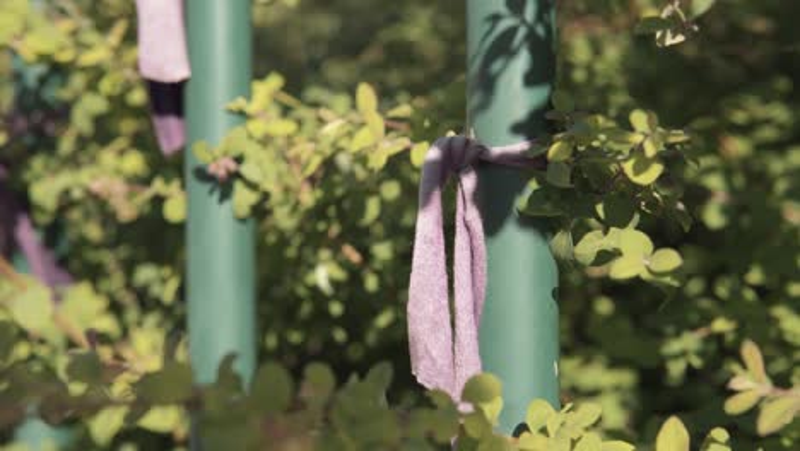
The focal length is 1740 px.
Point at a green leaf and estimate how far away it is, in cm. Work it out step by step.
Pixel: (166, 385)
Endpoints: (137, 393), (192, 378)
Apparent span = √((192 - 137)² + (393 - 378)²) = 57 px
Real span ≈ 2.6 cm
Depth = focal length × real span / apparent span = 1740 × 2.6 / 57 = 79.4 cm
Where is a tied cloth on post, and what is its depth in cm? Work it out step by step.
Pixel: (469, 263)
Endpoints: (435, 386), (465, 140)
Apparent span = √((465 - 435)² + (386 - 140)²) = 248 px
Real span ≈ 14.9 cm
Depth = focal length × real span / apparent span = 1740 × 14.9 / 248 = 104.5 cm
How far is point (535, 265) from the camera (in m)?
1.06
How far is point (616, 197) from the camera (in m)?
1.04
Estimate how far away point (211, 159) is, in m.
1.31
